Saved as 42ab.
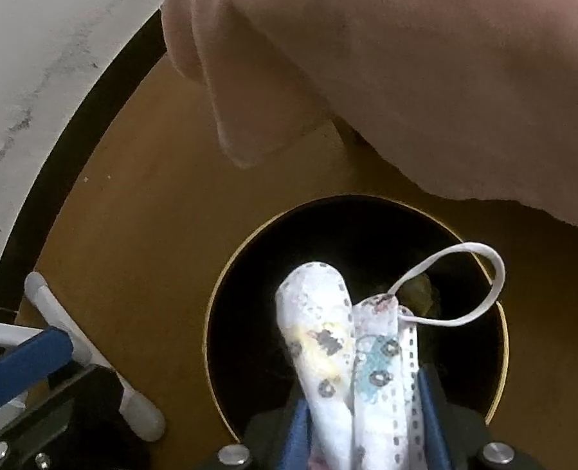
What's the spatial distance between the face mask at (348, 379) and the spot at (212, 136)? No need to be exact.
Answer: 0.68 m.
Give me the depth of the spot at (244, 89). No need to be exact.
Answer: 0.30 m.
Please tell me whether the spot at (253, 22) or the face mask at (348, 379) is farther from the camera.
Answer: The spot at (253, 22).
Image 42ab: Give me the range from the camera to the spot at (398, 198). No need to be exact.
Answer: 0.56 m.
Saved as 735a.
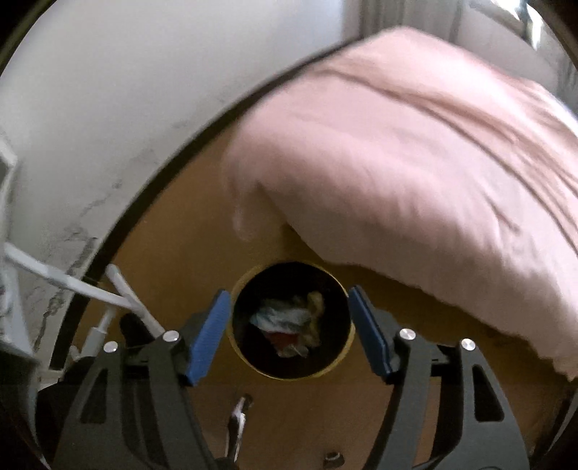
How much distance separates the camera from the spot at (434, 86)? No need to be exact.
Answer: 0.46 m.
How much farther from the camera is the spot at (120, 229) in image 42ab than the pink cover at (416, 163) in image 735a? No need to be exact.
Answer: 0.42 m.
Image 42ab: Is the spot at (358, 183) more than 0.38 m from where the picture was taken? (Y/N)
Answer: Y.
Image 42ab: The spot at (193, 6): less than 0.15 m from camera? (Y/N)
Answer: N.
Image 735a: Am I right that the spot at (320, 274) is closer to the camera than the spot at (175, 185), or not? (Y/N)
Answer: Y.
